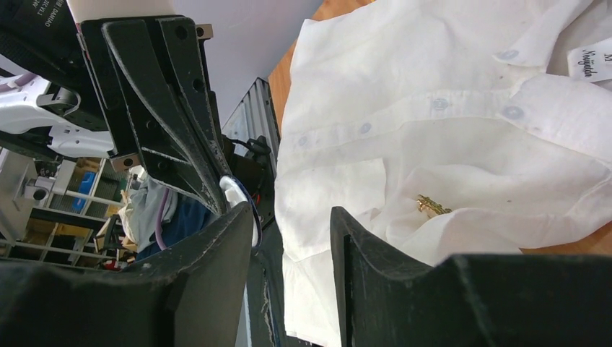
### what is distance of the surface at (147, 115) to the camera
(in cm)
That's 19.8 cm.

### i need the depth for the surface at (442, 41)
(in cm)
It's roughly 30.6 cm from the lens.

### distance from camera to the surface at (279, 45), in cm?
71.1 cm from the camera.

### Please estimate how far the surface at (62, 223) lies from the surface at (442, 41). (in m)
About 4.837 m.

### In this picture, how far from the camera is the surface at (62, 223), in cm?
Depth: 387.0 cm.

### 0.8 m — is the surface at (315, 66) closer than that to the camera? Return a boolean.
true

